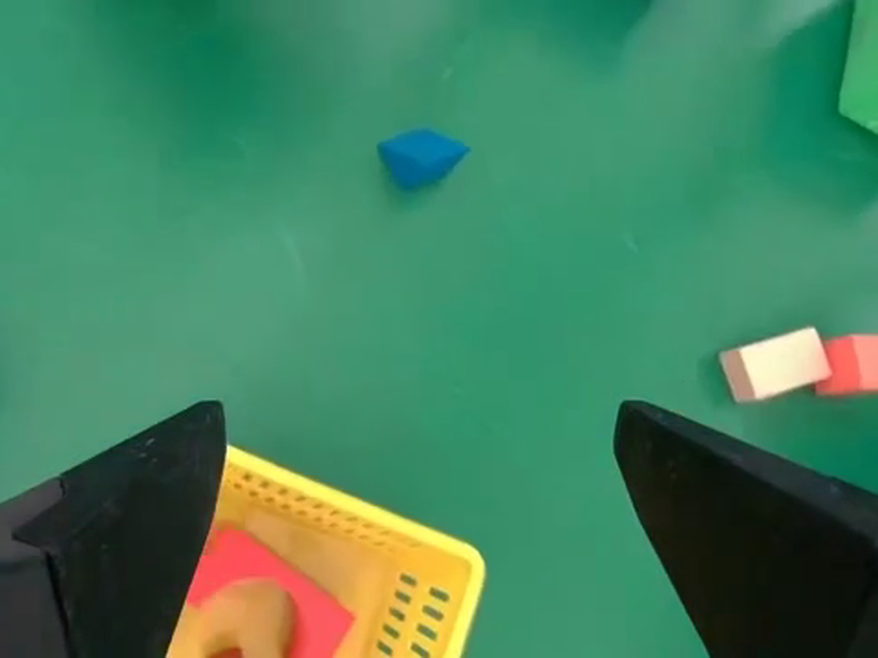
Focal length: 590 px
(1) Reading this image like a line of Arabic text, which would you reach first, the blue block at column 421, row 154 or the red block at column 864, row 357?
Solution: the red block
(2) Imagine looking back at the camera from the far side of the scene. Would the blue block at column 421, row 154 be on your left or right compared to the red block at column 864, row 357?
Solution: right
